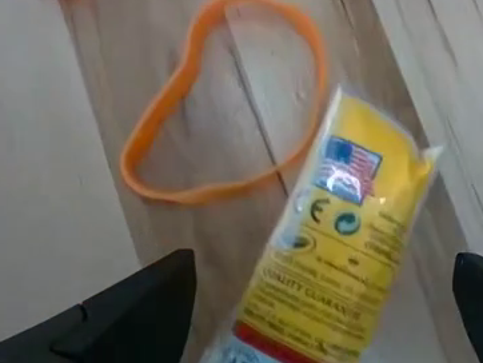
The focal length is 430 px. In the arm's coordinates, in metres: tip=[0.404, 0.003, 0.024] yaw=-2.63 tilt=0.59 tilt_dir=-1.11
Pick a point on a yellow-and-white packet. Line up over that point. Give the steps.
Yellow-and-white packet: pixel (316, 274)
Spot straight below the gripper: (326, 278)
Offset right in the picture ≈ -0.003 m
Offset up in the picture ≈ 0.001 m
Picture right, in the arm's axes = (cos(yaw), sin(yaw)) = (cos(-2.63), sin(-2.63)) = (-0.872, -0.490)
Picture up, in the arm's axes = (-sin(yaw), cos(yaw)) = (0.490, -0.872)
Move = offset right × picture right + offset up × picture up = -0.003 × (-0.872, -0.490) + 0.001 × (0.490, -0.872) = (0.003, 0.001) m
Goal = tip + move = (0.404, 0.003) + (0.003, 0.001) = (0.407, 0.004) m
Length of the move = √(0.003² + 0.001²) = 0.003 m
Already lined up (within 0.02 m)? 0.003 < 0.02, so yes
